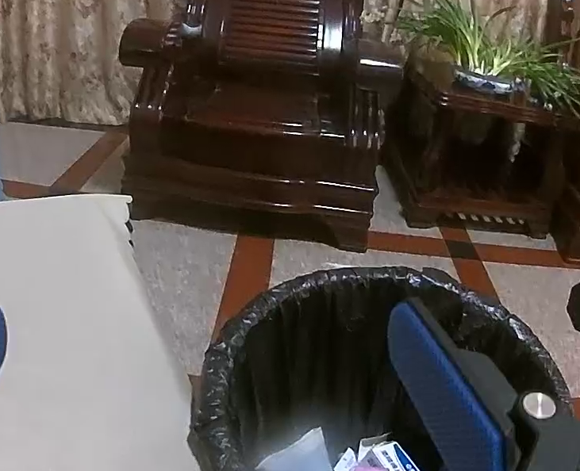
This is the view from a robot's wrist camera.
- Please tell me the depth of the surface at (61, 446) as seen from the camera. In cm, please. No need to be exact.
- ~32 centimeters
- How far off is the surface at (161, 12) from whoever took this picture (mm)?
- ~1963 millimeters
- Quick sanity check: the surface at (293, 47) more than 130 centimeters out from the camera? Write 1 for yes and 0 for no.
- 1
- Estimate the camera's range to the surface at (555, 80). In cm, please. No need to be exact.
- ~158 centimeters
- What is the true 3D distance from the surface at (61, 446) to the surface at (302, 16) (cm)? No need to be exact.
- ~180 centimeters
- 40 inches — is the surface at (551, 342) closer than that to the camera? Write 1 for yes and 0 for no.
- 0
